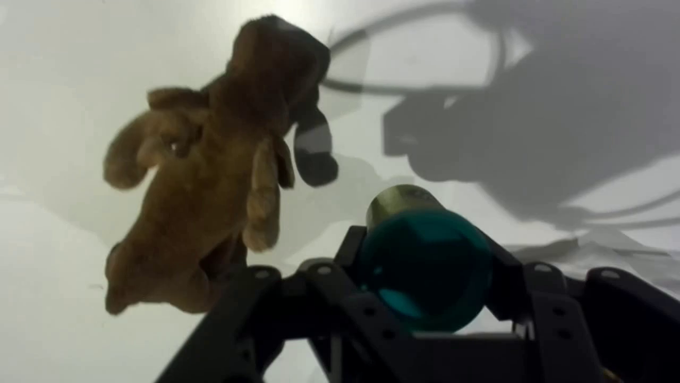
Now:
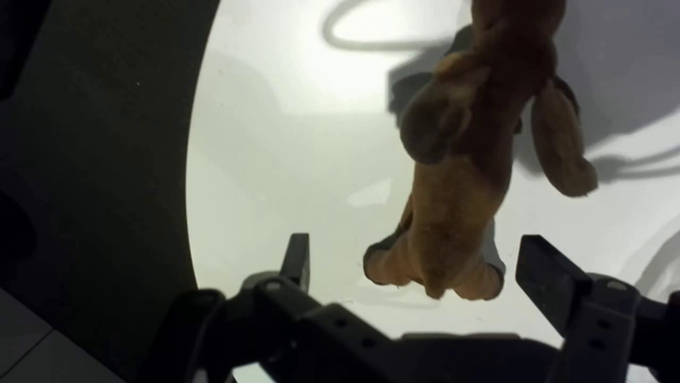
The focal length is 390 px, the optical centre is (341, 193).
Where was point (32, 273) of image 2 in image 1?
out of view
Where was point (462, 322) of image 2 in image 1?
hidden
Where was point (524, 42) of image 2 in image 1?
[251, 100]
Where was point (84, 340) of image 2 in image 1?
out of view
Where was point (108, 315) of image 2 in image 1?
out of view
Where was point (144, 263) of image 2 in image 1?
out of view
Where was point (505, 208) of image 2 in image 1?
hidden
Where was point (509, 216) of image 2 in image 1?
hidden
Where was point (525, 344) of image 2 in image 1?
on the gripper
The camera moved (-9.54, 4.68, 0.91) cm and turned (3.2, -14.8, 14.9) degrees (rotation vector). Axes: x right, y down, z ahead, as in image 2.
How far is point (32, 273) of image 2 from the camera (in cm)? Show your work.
Match in image 1: out of view, so can't triangulate
Estimated depth ≈ 173.8 cm
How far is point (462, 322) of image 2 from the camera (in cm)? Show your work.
Match in image 1: hidden, so can't triangulate
Estimated depth ≈ 35.5 cm
